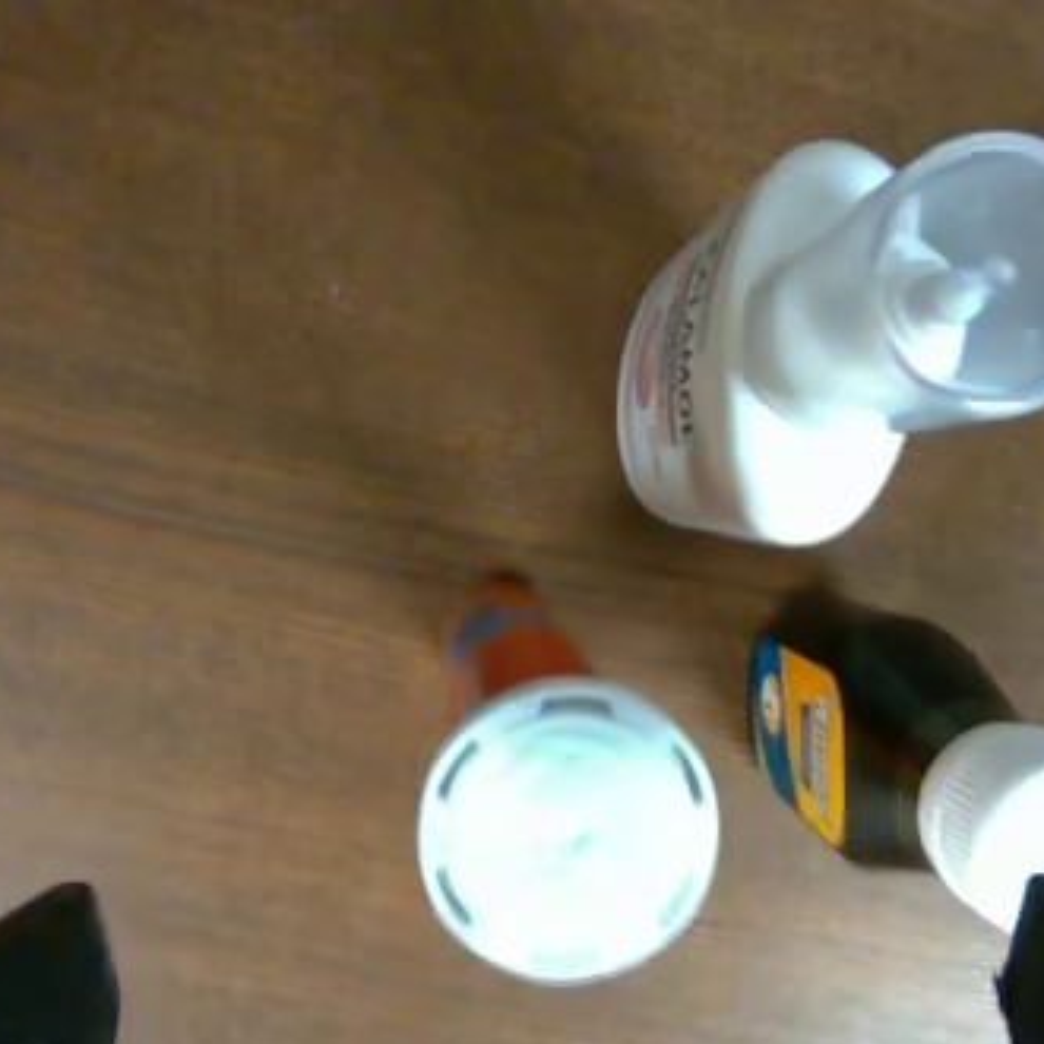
1. Determine whether the white cap seen at (571, 817) is narrower than 5 cm.
Yes
